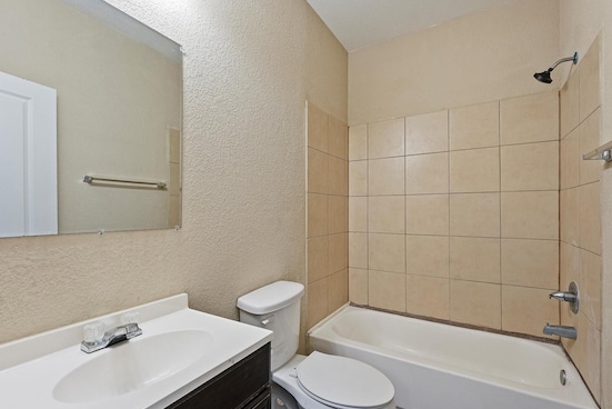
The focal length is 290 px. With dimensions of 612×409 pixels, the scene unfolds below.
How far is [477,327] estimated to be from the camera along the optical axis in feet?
6.35

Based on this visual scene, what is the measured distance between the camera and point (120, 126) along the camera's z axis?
0.99 metres

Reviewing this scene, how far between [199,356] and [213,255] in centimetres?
45

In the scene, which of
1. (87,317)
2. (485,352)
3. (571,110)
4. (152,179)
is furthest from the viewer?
(485,352)

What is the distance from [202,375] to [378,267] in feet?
5.99

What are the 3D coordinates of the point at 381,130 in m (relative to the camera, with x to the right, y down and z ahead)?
(0.60, -0.58, 2.33)

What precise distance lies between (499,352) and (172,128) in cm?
224

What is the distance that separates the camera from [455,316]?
2005mm

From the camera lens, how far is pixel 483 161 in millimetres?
1959

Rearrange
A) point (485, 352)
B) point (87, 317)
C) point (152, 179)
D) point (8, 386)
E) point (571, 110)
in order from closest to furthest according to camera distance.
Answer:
point (8, 386) → point (87, 317) → point (152, 179) → point (571, 110) → point (485, 352)

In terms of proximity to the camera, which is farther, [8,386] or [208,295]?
[208,295]

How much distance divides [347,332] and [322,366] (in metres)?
0.78

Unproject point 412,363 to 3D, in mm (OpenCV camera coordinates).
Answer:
(585, 876, 1552)

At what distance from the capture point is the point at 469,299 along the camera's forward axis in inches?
77.4

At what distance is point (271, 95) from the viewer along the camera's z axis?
1.64 meters

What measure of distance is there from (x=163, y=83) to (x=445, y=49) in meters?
1.95

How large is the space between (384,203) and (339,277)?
0.69 metres

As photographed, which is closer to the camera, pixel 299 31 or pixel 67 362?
pixel 67 362

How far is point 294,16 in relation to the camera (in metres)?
1.85

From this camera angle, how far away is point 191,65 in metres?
1.20

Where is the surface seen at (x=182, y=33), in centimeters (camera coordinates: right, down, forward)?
(-48, -66, 117)

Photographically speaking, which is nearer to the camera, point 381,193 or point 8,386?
point 8,386

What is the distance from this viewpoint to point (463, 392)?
4.70 feet
